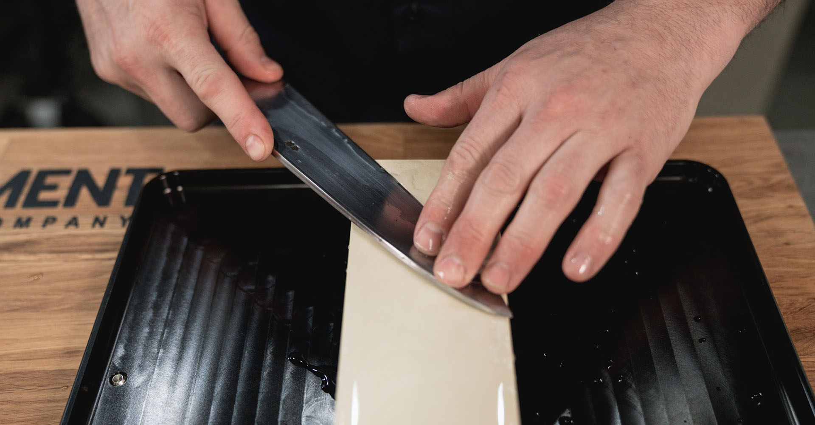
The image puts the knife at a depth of 436 mm.
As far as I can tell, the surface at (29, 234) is 537 mm from the camera.
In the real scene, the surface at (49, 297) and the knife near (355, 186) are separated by 231 mm, point to point.
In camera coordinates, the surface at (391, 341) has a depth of 376 mm.
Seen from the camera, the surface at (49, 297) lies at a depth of 494 mm.
